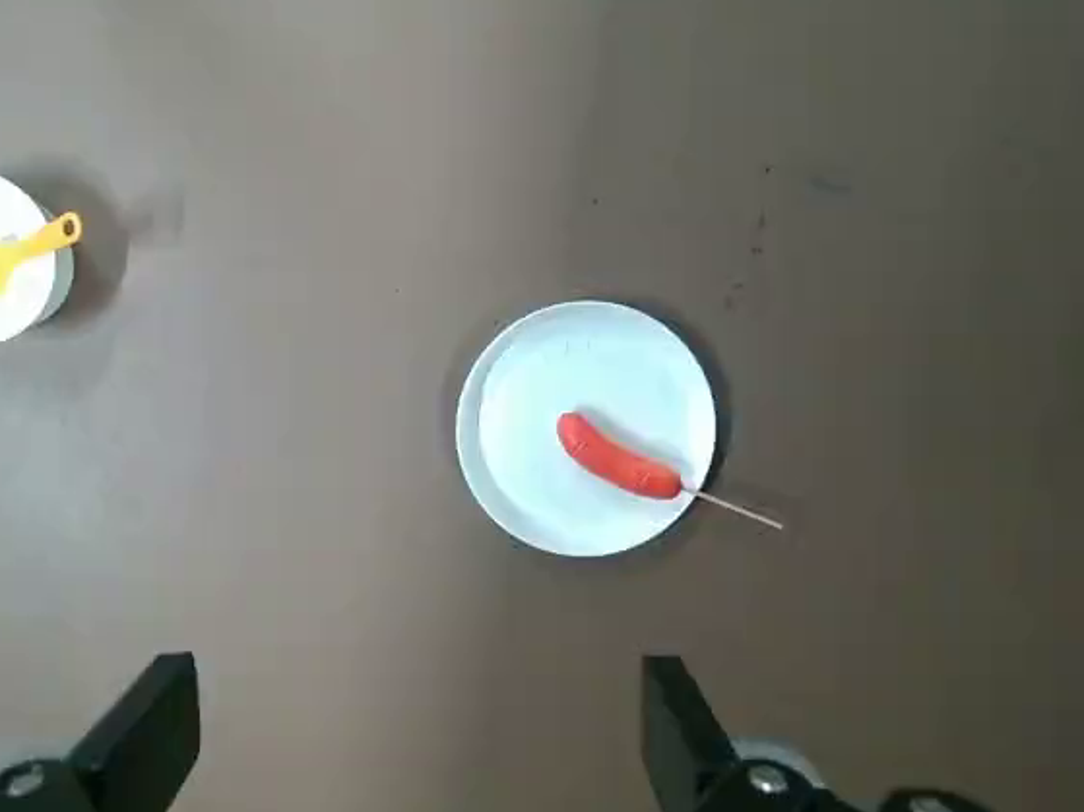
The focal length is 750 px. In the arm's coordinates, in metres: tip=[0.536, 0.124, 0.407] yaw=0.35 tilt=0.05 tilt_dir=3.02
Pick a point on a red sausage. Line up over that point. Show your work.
Red sausage: at (619, 460)
Where the gripper would land: (480, 422)
Gap right in the image ≈ 0.098 m
Gap up in the image ≈ -0.024 m
Image right, in the arm's axes = (cos(yaw), sin(yaw)) = (cos(0.35), sin(0.35)) = (0.939, 0.343)
Image up, in the arm's axes = (-sin(yaw), cos(yaw)) = (-0.343, 0.939)
Move = gap right × image right + gap up × image up = 0.098 × (0.939, 0.343) + (-0.024) × (-0.343, 0.939) = (0.100, 0.011) m
Target = tip + move = (0.536, 0.124) + (0.100, 0.011) = (0.636, 0.135) m
Distance to move = √(0.100² + 0.011²) = 0.101 m
Lined up before the move (within 0.02 m)? 0.101 ≥ 0.02, so no
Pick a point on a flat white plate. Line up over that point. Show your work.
Flat white plate: at (524, 493)
Where the gripper would land: (480, 422)
Gap right in the image ≈ 0.032 m
Gap up in the image ≈ -0.052 m
Image right, in the arm's axes = (cos(yaw), sin(yaw)) = (cos(0.35), sin(0.35)) = (0.939, 0.343)
Image up, in the arm's axes = (-sin(yaw), cos(yaw)) = (-0.343, 0.939)
Move = gap right × image right + gap up × image up = 0.032 × (0.939, 0.343) + (-0.052) × (-0.343, 0.939) = (0.048, -0.038) m
Target = tip + move = (0.536, 0.124) + (0.048, -0.038) = (0.584, 0.086) m
Distance to move = √(0.048² + (-0.038)²) = 0.061 m
Lined up before the move (within 0.02 m)? 0.061 ≥ 0.02, so no
